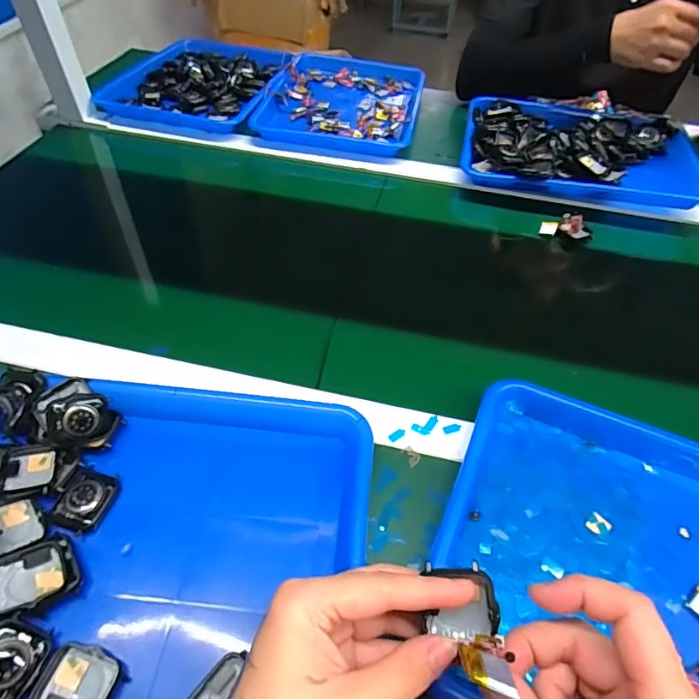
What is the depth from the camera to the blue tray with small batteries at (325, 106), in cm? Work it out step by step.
Edge pixels: (264, 94), (417, 117)
Real size parallel to the image plane ≈ 26.7 cm
Size in pixels = sqrt((417 - 264)^2 + (117 - 94)^2) = 155 px
Focal length ≈ 480 px
Distance = focal length * real size / size in pixels = 480 * 26.7 / 155 = 82.7 cm
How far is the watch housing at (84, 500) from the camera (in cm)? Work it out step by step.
Edge pixels: (99, 472), (68, 530)
Real size parallel to the image plane ≈ 4.9 cm
Size in pixels = sqrt((99 - 68)^2 + (530 - 472)^2) = 66 px
Distance = focal length * real size / size in pixels = 480 * 4.9 / 66 = 35.6 cm
